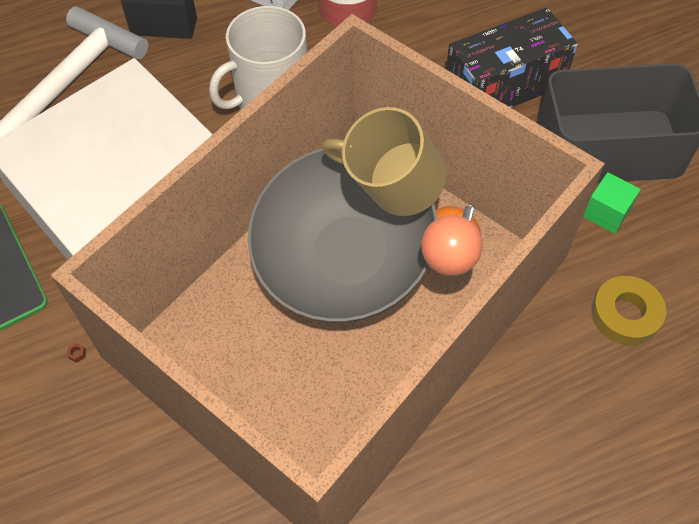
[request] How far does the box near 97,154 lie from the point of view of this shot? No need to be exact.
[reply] About 92 centimetres
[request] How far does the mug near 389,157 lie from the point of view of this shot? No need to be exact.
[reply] About 88 centimetres
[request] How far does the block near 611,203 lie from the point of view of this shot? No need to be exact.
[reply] About 92 centimetres
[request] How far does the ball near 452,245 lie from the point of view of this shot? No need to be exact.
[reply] About 78 centimetres
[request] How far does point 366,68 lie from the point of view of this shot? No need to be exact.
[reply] About 92 centimetres
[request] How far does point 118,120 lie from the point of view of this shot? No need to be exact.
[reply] About 95 centimetres
